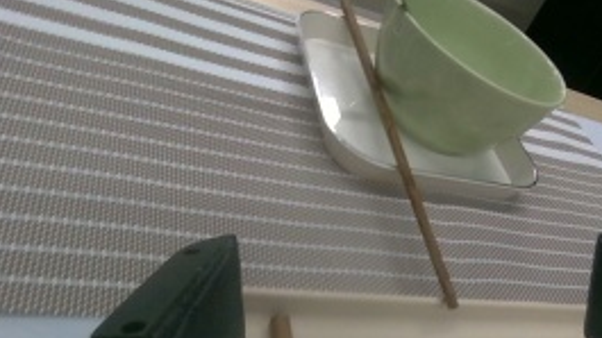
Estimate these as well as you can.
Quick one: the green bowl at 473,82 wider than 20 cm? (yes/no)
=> No
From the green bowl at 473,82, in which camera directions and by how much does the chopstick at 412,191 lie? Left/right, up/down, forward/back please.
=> Left by 3.2 cm; down by 5.6 cm; back by 0.8 cm
